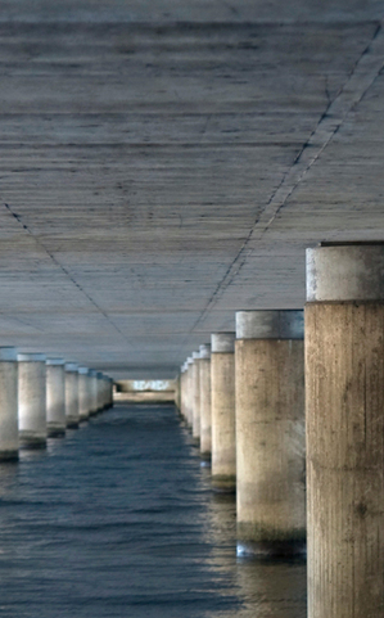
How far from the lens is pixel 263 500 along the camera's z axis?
2394 cm

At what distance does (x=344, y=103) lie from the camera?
272 inches

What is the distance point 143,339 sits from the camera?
43900mm

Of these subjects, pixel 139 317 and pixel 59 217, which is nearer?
pixel 59 217

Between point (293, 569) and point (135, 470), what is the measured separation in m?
23.7

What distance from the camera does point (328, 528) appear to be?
1165cm

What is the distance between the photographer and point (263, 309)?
2462 centimetres

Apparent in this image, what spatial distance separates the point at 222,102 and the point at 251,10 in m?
1.62

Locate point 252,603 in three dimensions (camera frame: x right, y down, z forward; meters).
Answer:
(1.04, 5.07, 18.90)

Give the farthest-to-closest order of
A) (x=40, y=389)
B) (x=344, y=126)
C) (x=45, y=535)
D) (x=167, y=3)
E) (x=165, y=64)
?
(x=40, y=389), (x=45, y=535), (x=344, y=126), (x=165, y=64), (x=167, y=3)

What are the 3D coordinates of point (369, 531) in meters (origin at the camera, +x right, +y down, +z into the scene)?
(1.84, 2.31, 11.35)

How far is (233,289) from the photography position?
67.0ft

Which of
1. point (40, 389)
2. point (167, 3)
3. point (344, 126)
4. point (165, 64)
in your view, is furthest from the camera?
point (40, 389)

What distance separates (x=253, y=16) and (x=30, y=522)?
26.4 m

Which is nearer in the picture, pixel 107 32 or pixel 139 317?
pixel 107 32

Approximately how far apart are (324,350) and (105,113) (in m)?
5.21

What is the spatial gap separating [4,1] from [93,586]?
683 inches

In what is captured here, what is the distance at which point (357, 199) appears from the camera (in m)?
10.3

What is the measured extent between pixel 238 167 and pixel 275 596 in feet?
40.7

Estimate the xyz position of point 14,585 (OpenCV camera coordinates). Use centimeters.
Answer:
(-343, 535, 2136)

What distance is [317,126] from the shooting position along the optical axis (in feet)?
24.7

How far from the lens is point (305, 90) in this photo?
669 centimetres

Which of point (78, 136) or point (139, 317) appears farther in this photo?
point (139, 317)
